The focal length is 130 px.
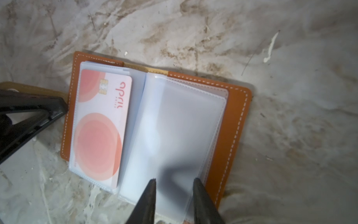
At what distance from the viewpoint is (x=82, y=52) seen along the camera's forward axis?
0.411ft

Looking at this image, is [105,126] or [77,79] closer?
[105,126]

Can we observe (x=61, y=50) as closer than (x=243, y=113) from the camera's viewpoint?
No

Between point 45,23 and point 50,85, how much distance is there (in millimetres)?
65

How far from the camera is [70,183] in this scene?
0.446 ft

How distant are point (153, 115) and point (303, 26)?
0.109 metres

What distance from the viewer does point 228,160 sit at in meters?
0.091

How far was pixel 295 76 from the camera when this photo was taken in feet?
0.272

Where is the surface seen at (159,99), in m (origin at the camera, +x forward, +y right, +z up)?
(0.099, -0.015, 0.008)

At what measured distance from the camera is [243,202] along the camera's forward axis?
9.2cm

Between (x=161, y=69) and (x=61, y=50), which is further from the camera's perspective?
(x=61, y=50)

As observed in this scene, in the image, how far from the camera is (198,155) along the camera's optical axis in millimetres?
93

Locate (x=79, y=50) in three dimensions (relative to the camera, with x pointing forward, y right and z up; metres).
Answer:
(0.128, -0.100, 0.058)

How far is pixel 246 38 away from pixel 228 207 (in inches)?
4.35

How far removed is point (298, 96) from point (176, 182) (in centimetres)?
9.6

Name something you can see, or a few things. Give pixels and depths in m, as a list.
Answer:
- tan leather card holder (235, 127): 0.089 m

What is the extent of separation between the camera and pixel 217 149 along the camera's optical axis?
9.1 cm

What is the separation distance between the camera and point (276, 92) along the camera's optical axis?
8.6 centimetres
